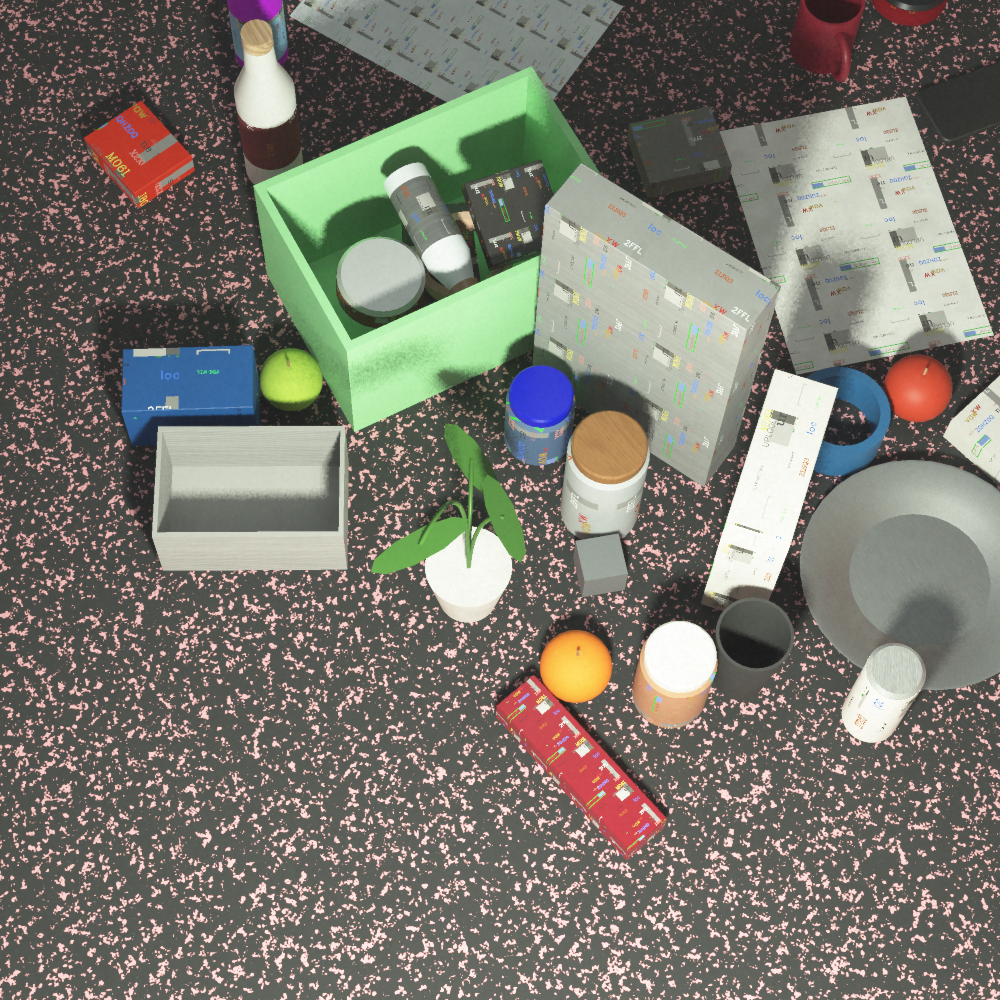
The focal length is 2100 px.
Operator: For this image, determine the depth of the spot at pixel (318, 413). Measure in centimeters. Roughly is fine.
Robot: 209cm.
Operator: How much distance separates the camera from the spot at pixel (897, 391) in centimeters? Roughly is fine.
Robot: 206cm.
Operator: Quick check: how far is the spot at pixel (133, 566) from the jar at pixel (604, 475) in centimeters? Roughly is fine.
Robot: 47cm.
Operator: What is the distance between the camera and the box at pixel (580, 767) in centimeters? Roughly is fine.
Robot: 191cm.
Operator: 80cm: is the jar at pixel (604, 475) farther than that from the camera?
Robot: Yes.
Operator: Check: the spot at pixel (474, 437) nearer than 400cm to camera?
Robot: Yes.
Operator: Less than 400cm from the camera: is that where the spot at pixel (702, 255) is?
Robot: Yes.
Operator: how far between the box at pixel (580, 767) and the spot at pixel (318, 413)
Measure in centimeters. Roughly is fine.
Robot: 45cm.
